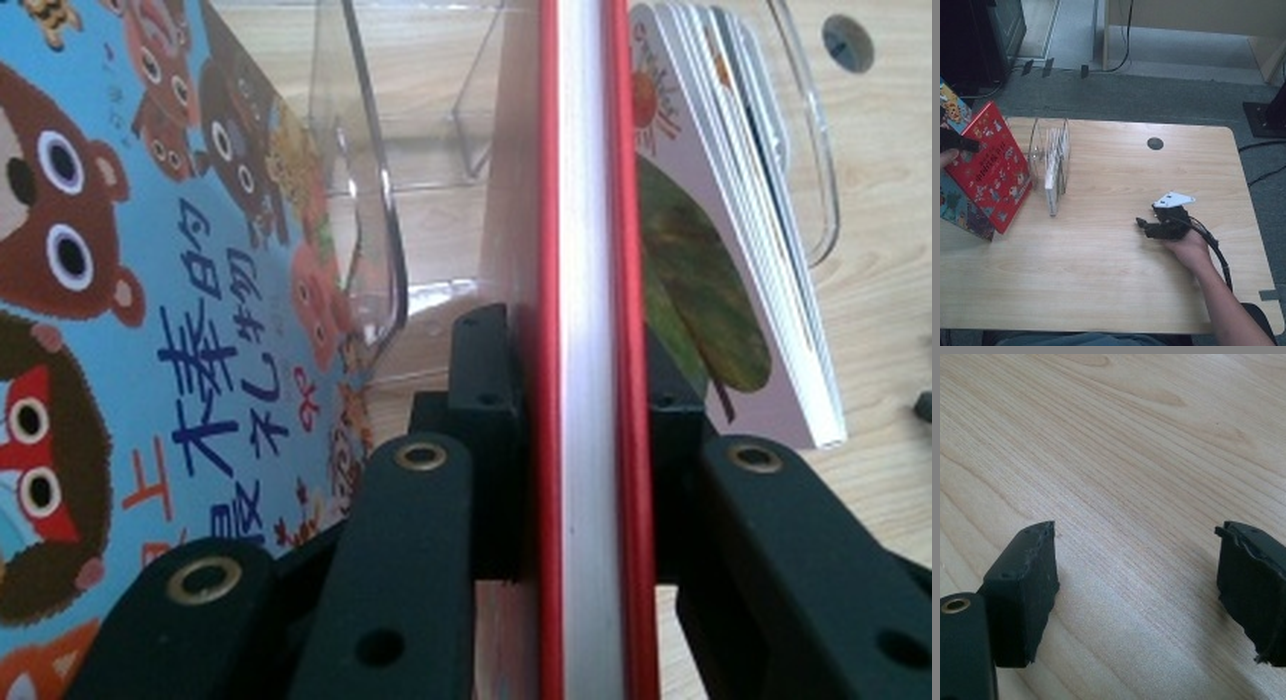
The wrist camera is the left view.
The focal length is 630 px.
Query: If you measured from the camera, would the point at x=437, y=137 or the blue animal picture book at x=54, y=292 be closer?
Result: blue animal picture book at x=54, y=292
Query: Please estimate how far the blue animal picture book at x=54, y=292 lies from the point at x=437, y=137. Measure in centimeters. Just the number.
Result: 27.3
Query: The point at x=397, y=115 — depth, in centimeters? Just the number.
Result: 34.9
Query: Give the 3D distance separating the point at x=910, y=410 and the point at x=560, y=320. Measure in centimeters. Just the number.
Result: 43.5
Query: Tell me the distance between the camera and the point at x=560, y=320. Measure in centimeters. Just the number.
Result: 7.8
Query: Could you check which is nearer to the camera, the point at x=910, y=410 or the point at x=181, y=439?
Result: point at x=181, y=439
Query: Is the point at x=916, y=39 nearer the camera than the point at x=260, y=457, or is it the reverse?
Result: point at x=260, y=457
Query: How long would a straight line from the point at x=397, y=115 to the point at x=916, y=39 be, in centimeters? Just the number.
Result: 43.5
